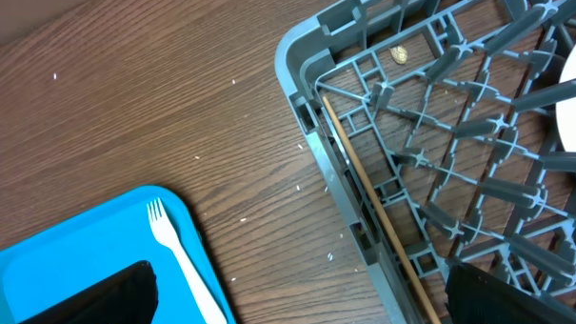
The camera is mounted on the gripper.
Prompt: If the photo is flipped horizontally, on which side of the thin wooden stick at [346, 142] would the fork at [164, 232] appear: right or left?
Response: Right

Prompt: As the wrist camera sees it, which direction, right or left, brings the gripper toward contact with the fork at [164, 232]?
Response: Left

